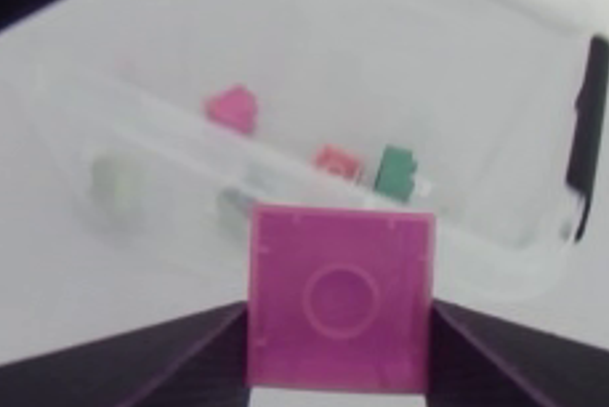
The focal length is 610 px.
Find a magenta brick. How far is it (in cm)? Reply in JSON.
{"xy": [347, 299], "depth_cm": 9.0}
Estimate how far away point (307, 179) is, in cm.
20.1
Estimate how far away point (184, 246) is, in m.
0.366
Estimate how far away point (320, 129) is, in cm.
44.0
